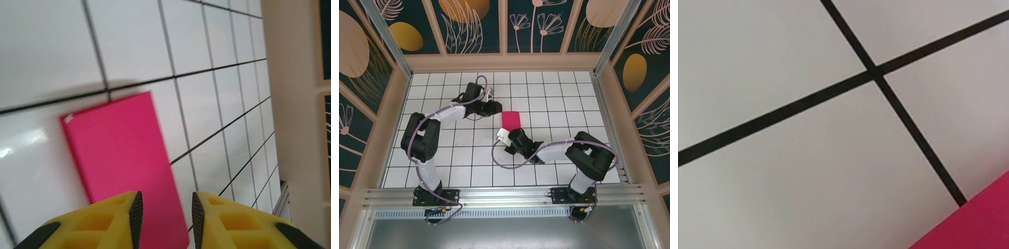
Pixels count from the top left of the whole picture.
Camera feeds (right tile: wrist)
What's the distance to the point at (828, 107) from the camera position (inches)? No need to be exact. 6
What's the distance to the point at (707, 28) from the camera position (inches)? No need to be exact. 6
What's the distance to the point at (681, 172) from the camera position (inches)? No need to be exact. 5
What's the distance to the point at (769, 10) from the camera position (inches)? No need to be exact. 7
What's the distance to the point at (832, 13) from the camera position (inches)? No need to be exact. 7
